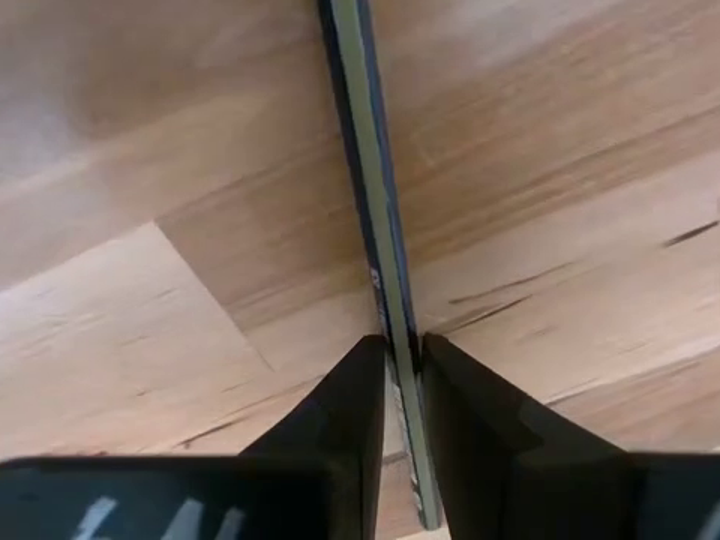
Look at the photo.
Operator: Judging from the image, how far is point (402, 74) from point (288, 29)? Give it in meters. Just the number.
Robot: 0.019
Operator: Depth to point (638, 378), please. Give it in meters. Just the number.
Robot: 0.124
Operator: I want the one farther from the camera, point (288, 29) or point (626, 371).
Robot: point (626, 371)
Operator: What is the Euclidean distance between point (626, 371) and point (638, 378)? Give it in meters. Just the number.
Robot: 0.005
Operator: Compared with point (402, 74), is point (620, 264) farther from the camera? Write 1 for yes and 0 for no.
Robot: 1
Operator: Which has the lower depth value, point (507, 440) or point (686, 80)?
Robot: point (507, 440)
